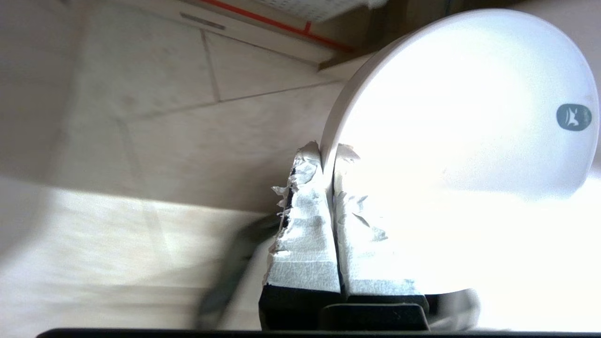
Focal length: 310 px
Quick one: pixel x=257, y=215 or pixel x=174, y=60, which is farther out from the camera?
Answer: Pixel x=257, y=215.
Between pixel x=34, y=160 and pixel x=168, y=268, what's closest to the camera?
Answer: Pixel x=34, y=160.
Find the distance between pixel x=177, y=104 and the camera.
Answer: 58.7 centimetres.
